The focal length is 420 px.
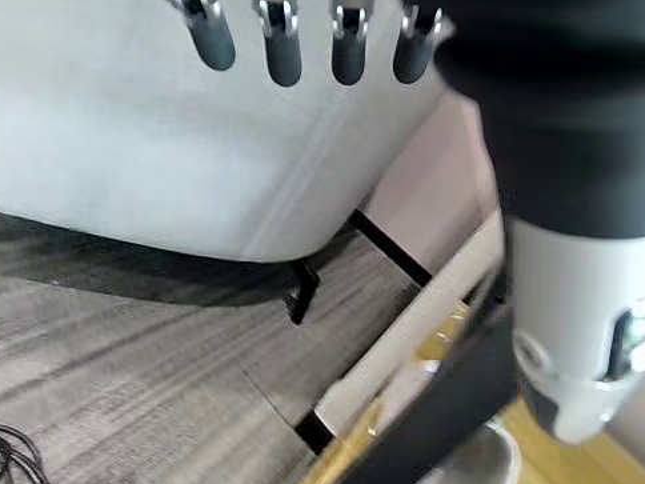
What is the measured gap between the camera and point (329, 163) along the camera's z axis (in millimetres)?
550

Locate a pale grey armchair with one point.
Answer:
(100, 159)

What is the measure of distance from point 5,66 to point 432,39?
0.418 m

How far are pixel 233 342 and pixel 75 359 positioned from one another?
21.7cm

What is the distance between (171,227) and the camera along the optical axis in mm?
531

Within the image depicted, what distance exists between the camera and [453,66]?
0.063 m

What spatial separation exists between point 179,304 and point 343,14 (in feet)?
1.960

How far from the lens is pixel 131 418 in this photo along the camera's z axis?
515 millimetres

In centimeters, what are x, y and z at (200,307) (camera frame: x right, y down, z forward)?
(-19.8, 10.6, 68.2)

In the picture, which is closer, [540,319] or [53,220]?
[540,319]

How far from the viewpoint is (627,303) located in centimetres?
6.7

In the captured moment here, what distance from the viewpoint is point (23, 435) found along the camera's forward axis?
45.1 cm

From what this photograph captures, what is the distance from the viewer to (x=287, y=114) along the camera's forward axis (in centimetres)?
47.6

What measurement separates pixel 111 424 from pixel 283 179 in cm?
35.7

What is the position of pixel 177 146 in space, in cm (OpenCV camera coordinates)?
(-16.1, -10.7, 46.5)

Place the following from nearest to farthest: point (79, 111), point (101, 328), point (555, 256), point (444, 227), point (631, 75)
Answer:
point (631, 75), point (555, 256), point (79, 111), point (101, 328), point (444, 227)

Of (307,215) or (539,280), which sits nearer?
(539,280)

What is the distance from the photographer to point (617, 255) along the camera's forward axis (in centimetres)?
6.2
